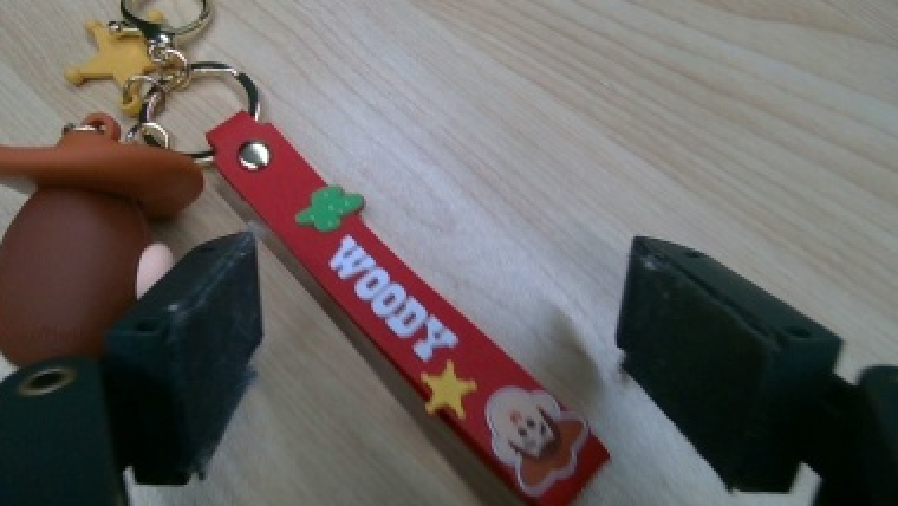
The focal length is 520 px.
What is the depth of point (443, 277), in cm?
11.8
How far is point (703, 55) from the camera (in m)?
0.143
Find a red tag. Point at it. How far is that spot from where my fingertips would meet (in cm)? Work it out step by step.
Where the fingertips would meet: pixel (436, 277), depth ≈ 11.2 cm
Red tag: pixel (535, 443), depth ≈ 9.6 cm
Forward = object depth - fingertip depth = 9.6 - 11.2 = -1.6 cm
Right of the fingertips ≈ 1.7 cm
Down from the fingertips ≈ 3.0 cm
Straight-line distance = √(forward² + right² + down²) = √((-1.6)² + 1.7² + 3.0²) = 3.8 cm
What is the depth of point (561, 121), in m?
0.134
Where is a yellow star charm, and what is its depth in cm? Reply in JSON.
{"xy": [450, 388], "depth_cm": 10.0}
